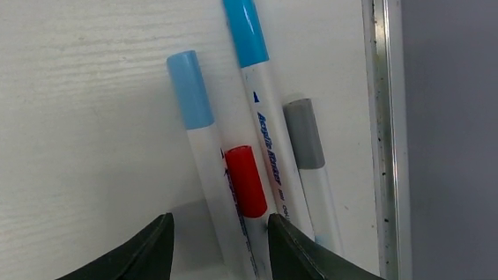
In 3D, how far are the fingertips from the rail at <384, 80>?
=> 10.9 centimeters
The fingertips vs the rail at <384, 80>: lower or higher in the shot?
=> Lower
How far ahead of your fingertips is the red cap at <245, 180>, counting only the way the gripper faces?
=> 0.7 centimeters
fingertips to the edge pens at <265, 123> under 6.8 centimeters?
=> Yes
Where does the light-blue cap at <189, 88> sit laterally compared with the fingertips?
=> Left by 1.2 centimeters
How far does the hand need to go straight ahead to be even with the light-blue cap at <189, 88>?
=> 2.9 centimeters
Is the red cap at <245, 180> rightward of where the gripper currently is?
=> Yes
